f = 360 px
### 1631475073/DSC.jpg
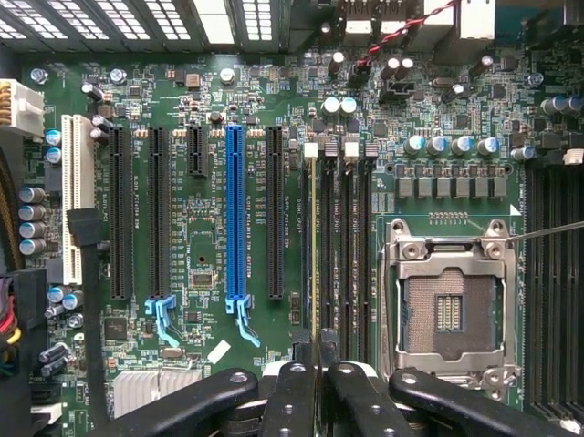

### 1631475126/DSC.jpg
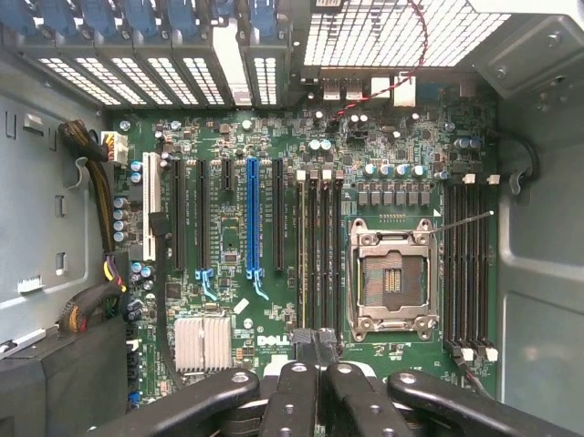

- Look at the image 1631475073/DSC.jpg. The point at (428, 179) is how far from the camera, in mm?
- ~193 millimeters
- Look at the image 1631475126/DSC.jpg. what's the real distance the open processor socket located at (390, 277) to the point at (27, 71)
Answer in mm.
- ~287 millimeters
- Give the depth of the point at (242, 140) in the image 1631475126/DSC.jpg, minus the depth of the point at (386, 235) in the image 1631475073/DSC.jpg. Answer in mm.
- 103 millimeters
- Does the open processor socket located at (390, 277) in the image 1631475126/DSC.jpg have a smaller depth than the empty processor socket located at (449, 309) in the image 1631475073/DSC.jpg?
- no
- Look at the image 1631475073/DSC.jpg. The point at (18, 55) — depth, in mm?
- ~190 millimeters
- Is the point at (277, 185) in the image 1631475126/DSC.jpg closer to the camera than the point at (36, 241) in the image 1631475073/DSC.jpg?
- no
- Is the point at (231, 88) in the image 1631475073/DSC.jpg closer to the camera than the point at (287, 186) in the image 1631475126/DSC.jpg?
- yes
